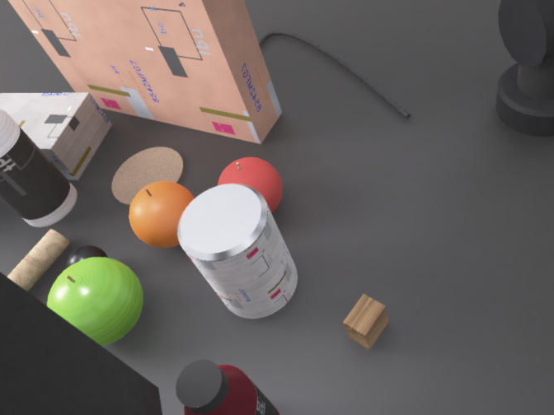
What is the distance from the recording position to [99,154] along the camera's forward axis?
0.669 meters

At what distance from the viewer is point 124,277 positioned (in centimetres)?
46.7

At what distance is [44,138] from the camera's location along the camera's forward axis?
62.0cm

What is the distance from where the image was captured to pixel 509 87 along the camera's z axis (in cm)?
51.0

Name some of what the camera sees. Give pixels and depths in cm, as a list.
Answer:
- bottle [220,391]: 32.0 cm
- block [366,321]: 40.8 cm
- coaster [146,172]: 62.0 cm
- can [239,249]: 38.5 cm

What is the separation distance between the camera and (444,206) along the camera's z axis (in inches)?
19.19

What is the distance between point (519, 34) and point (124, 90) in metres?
0.458

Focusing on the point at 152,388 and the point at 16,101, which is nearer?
the point at 152,388

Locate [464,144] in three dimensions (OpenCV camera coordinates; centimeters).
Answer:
(19.5, -6.6, 52.6)

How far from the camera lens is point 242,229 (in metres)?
0.393

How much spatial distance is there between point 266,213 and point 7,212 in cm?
40.0

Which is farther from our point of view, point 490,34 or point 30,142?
point 490,34

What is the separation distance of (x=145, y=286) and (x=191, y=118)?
218 mm

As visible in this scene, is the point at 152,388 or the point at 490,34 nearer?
the point at 152,388

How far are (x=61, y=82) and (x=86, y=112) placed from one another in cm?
17.9

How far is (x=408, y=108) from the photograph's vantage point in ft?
1.897

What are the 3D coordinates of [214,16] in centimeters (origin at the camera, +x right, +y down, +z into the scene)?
(-5.7, -17.6, 48.3)

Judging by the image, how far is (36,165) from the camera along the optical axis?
0.570 metres
